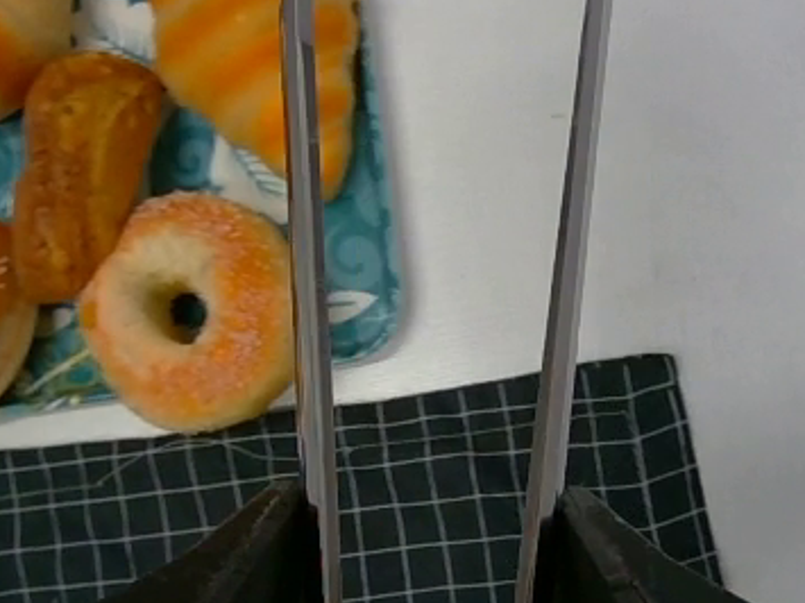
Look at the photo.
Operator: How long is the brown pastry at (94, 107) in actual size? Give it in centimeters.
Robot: Approximately 10.1 cm.
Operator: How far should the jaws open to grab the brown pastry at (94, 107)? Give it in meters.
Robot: It's about 0.041 m across.
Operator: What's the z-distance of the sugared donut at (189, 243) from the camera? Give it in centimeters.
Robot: Its depth is about 32.8 cm.
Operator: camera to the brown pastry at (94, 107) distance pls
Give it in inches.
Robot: 13.1 in.
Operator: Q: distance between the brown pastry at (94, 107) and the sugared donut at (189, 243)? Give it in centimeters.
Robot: About 6.4 cm apart.
